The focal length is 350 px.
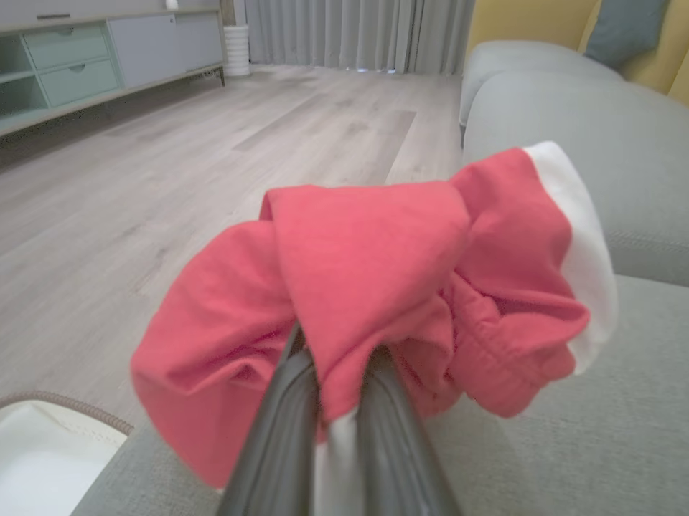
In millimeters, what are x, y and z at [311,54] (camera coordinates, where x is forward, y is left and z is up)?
(3422, 322, 1966)

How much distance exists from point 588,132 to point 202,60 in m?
2.493

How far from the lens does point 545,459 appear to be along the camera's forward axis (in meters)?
0.168

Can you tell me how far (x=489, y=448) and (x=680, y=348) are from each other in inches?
6.43

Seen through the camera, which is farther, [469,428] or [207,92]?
[207,92]

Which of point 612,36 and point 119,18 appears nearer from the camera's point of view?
point 612,36

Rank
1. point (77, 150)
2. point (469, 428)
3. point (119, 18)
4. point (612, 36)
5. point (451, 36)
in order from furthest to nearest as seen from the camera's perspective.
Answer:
point (451, 36)
point (119, 18)
point (77, 150)
point (612, 36)
point (469, 428)

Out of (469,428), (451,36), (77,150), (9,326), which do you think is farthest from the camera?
(451,36)

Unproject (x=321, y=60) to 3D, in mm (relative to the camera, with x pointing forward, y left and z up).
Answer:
(3423, 225, 1903)

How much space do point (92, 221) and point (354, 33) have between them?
3012 millimetres

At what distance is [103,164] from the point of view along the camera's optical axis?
4.713 feet

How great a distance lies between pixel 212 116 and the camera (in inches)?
78.57

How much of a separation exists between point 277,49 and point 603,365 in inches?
156.62

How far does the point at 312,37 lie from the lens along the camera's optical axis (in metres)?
3.338

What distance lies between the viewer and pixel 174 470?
17.2 centimetres

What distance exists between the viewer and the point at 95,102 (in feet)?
5.546

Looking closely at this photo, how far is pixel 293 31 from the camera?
132.08 inches

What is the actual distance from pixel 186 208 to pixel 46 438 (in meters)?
0.821

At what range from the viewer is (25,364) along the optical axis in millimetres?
638

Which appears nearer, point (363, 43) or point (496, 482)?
point (496, 482)

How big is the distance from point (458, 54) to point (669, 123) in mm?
2836

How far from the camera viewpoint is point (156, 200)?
1185 mm

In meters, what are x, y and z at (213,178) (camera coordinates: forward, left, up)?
(1.327, 0.497, 0.303)
